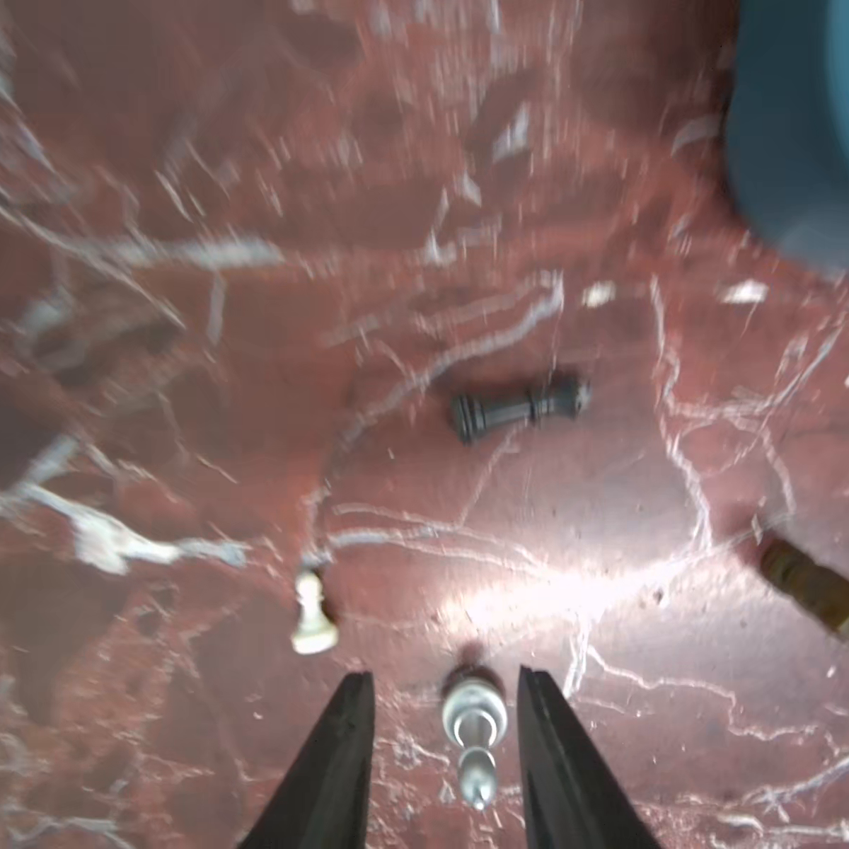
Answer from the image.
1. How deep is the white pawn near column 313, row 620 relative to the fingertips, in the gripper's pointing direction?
Approx. 6.2 centimeters.
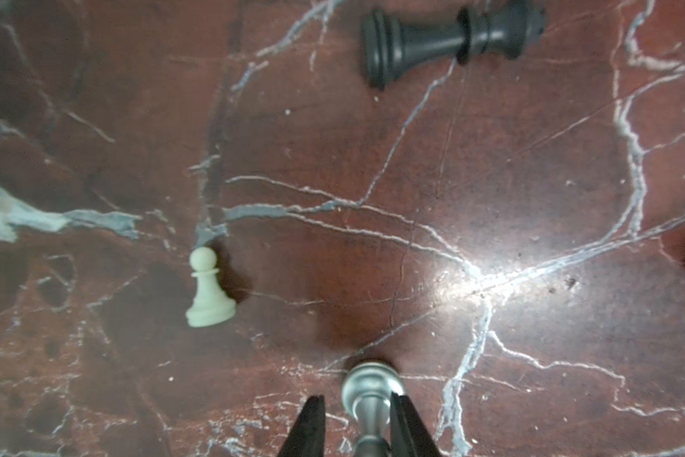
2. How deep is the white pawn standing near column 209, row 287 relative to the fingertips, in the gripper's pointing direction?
Approx. 2.1 centimeters.
